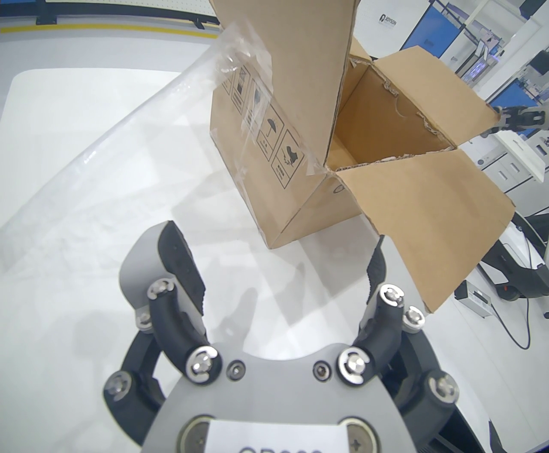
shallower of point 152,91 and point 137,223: point 137,223
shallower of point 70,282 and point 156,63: point 70,282
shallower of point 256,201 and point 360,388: point 360,388
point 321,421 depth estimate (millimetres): 49
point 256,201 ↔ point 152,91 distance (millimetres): 303
